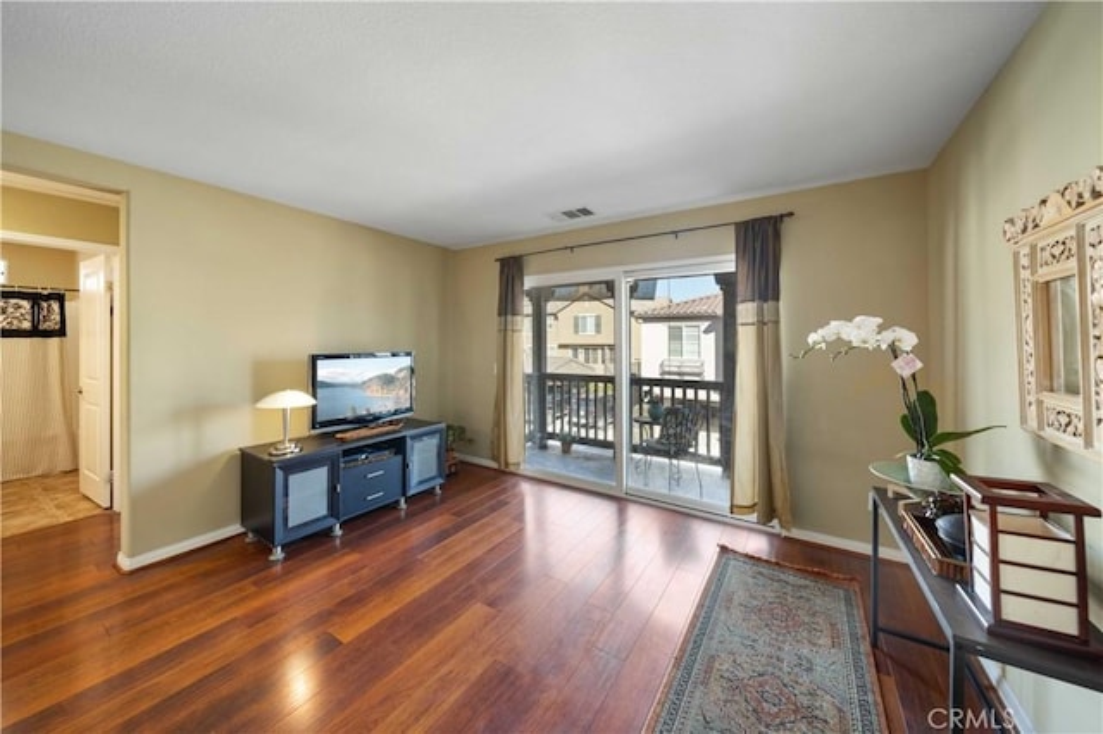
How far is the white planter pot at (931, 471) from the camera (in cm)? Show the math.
Opposite edges: (907, 469), (950, 481)
Physical span ≈ 16.9 cm
Span in the image = √((950 - 907)² + (481 - 469)²) = 45 px
Focal length ≈ 410 px
Distance from the camera = focal length × physical span / span in the image = 410 × 16.9 / 45 = 154.0 cm
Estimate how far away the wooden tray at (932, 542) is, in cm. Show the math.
Opposite edges: (899, 503), (963, 583)
Physical span ≈ 33.4 cm
Span in the image = √((963 - 899)² + (583 - 503)²) = 102 px
Distance from the camera = focal length × physical span / span in the image = 410 × 33.4 / 102 = 134.3 cm
